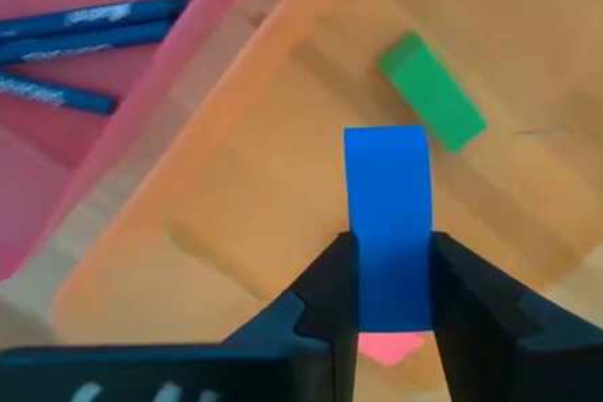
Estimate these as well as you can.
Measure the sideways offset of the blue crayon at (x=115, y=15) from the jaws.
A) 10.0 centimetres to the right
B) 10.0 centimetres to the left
B) 10.0 centimetres to the left
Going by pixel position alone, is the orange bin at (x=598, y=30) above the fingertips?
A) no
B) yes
B) yes
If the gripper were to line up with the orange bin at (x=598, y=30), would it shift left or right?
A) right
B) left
A) right
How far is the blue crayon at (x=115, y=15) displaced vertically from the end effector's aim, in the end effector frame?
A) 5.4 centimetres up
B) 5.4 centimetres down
A) 5.4 centimetres up
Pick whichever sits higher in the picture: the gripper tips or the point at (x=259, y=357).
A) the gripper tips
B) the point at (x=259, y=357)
A) the gripper tips
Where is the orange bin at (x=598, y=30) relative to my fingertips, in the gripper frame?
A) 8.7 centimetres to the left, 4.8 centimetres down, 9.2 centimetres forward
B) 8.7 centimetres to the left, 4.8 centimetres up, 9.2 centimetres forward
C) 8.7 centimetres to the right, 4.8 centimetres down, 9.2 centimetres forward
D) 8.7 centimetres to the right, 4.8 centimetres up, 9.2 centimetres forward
D) 8.7 centimetres to the right, 4.8 centimetres up, 9.2 centimetres forward
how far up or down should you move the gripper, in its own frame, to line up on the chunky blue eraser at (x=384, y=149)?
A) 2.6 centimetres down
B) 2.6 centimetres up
B) 2.6 centimetres up
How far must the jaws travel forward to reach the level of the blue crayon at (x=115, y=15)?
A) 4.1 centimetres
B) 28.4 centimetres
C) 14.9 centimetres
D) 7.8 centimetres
D) 7.8 centimetres
